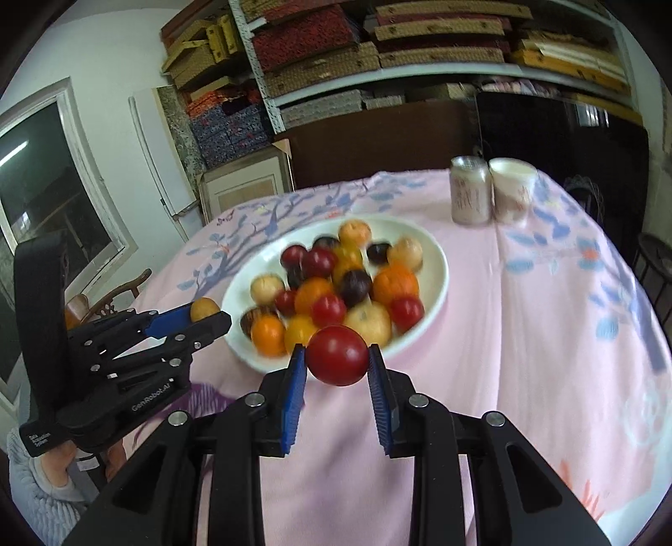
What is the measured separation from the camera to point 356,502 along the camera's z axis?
13.2cm

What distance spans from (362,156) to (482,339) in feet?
3.435

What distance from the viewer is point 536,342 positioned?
0.574ft

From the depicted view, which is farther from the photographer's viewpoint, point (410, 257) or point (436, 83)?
point (436, 83)

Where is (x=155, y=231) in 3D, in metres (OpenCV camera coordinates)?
(-1.017, -0.310, 1.161)

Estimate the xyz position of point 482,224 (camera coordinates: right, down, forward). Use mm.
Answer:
(214, -92, 330)

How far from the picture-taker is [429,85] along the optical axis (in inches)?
33.93

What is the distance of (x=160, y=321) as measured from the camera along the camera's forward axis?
166 mm

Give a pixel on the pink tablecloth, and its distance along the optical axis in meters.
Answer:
(524,336), 0.185 meters

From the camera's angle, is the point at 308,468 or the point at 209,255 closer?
the point at 308,468

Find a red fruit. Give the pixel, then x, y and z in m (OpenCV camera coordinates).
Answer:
(337, 355), at (0.000, 0.031, 0.114)

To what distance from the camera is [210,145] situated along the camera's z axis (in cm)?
128.2

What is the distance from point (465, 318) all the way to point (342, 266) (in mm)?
134

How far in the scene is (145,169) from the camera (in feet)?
3.355

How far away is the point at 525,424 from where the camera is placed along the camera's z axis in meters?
0.132

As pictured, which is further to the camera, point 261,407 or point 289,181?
point 289,181

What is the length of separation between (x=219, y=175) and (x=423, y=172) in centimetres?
120.1

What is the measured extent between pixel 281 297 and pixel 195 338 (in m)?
0.128

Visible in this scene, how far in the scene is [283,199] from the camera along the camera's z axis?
0.598 m
